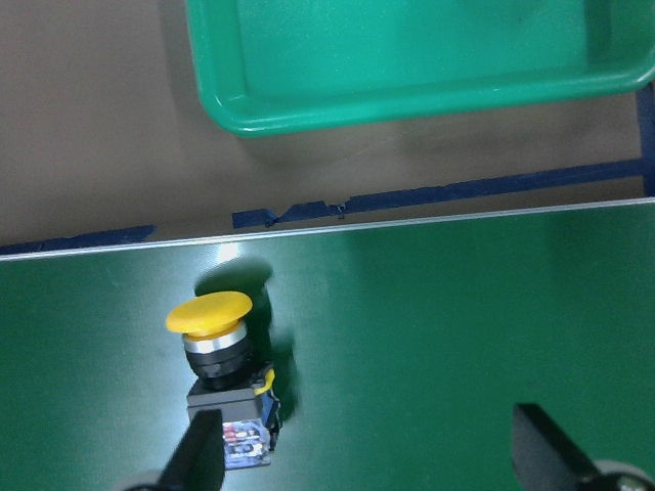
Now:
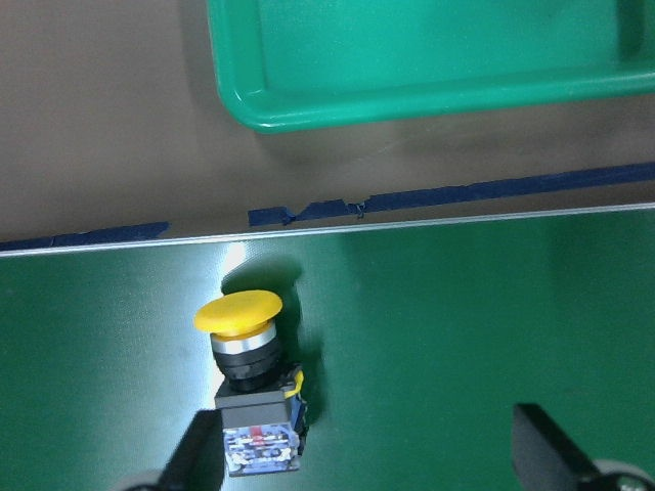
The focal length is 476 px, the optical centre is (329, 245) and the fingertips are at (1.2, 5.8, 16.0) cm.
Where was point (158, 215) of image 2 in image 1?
[143, 218]
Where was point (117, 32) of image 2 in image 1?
[100, 40]
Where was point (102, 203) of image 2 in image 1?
[86, 207]
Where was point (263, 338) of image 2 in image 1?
[233, 337]
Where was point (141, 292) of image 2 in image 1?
[117, 294]
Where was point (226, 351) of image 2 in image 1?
[198, 350]
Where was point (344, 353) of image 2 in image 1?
[316, 351]
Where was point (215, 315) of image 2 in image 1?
[186, 316]
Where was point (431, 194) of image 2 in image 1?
[409, 195]
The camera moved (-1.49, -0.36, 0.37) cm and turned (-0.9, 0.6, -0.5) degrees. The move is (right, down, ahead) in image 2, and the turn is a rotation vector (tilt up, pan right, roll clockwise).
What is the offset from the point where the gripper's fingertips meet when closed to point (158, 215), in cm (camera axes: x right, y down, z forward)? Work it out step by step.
In image 1: (143, 218)
Lens distortion: small
Corrected for the turn = (143, 218) rotated by (0.9, -0.6, 0.5) degrees = (137, 209)
Shift in x = 137 − 158 = -21 px
Pixels from centre = 137 − 329 = -192 px
Depth = (focal length × move right − pixels from centre × move ahead) ÷ shift = (476 × (-1.49) − (-192) × 0.37) ÷ (-21) = (-709.24 − (-71.04)) ÷ (-21) = -638.2 ÷ (-21) = 30.4 cm
Right of the camera = (x − centre x) × depth ÷ focal length = (158 − 329) × 30.4 ÷ 476 = -10.9 cm
Down from the camera = (y − centre y) × depth ÷ focal length = (215 − 245) × 30.4 ÷ 476 = -1.9 cm
From the fingertips = (right, down, depth) − fingertips = (-10.9, -1.9, 30.4) − (1.2, 5.8, 16.0) = (-12.1, -7.7, 14.4) cm
Between the fingers? no
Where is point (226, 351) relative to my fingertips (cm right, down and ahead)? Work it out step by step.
In image 1: (198, 350)
Lens distortion: small
Corrected for the turn = (198, 350) rotated by (0.9, -0.6, 0.5) degrees = (192, 341)
Shift in x = 192 − 226 = -34 px
Pixels from centre = 192 − 329 = -137 px
Depth = (focal length × move right − pixels from centre × move ahead) ÷ shift = (476 × (-1.49) − (-137) × 0.37) ÷ (-34) = (-709.24 − (-50.69)) ÷ (-34) = -658.55 ÷ (-34) = 19.4 cm
Right of the camera = (x − centre x) × depth ÷ focal length = (226 − 329) × 19.4 ÷ 476 = -4.2 cm
Down from the camera = (y − centre y) × depth ÷ focal length = (351 − 245) × 19.4 ÷ 476 = 4.3 cm
From the fingertips = (right, down, depth) − fingertips = (-4.2, 4.3, 19.4) − (1.2, 5.8, 16.0) = (-5.4, -1.5, 3.4) cm
Between the fingers? no
